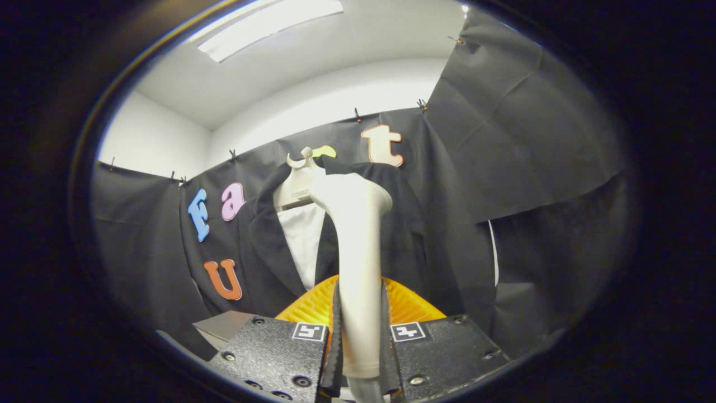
estimated depth of the dark jacket seen at (x=408, y=240) - 0.282 m
closer to camera (point (x=375, y=98) vs the garment steamer seen at (x=358, y=268)) - the garment steamer seen at (x=358, y=268)
point (x=390, y=247) z-depth - 0.278 m
depth order point (x=220, y=135) vs point (x=393, y=122) - farther - point (x=220, y=135)
point (x=222, y=139) camera depth - 1.175 m
